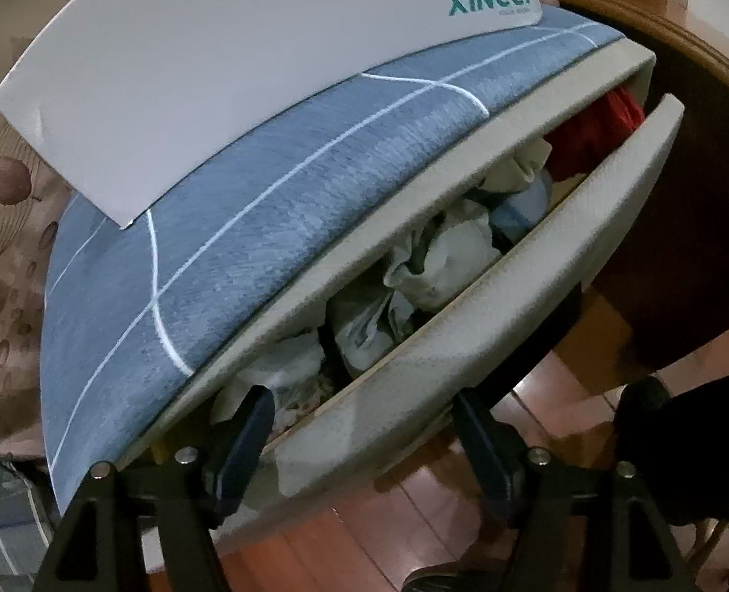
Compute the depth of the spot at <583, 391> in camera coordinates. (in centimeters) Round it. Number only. 42
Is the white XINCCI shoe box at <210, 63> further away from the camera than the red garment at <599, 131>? No.
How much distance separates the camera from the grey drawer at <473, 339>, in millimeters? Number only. 89
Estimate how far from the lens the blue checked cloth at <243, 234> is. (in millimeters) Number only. 87
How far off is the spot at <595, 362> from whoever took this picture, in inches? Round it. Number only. 17
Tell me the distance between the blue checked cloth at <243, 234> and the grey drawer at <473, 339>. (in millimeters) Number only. 73
